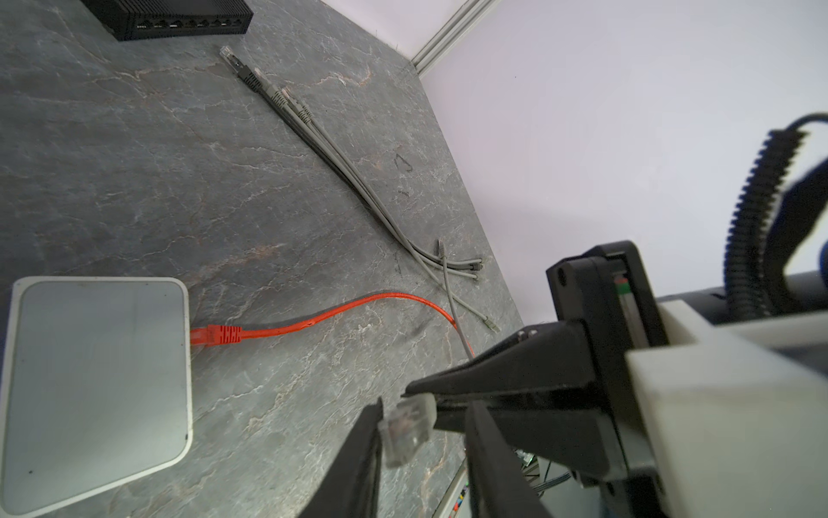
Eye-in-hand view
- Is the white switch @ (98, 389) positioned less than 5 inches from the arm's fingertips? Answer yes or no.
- no
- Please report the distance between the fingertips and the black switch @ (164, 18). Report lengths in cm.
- about 36.2 centimeters
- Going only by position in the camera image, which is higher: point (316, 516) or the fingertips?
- the fingertips
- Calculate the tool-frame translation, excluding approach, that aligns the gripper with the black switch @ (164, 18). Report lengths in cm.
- left: 21.6 centimeters; up: 14.5 centimeters
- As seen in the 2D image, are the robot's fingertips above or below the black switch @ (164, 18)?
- below
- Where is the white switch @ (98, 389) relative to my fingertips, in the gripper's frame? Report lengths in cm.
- left: 16.8 centimeters; down: 4.0 centimeters; forward: 4.8 centimeters
